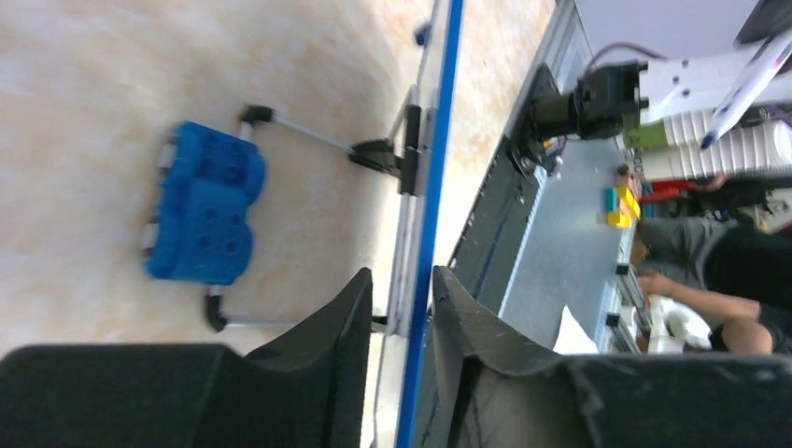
What is the separation between the fingertips and the marker?
Answer:
159 millimeters
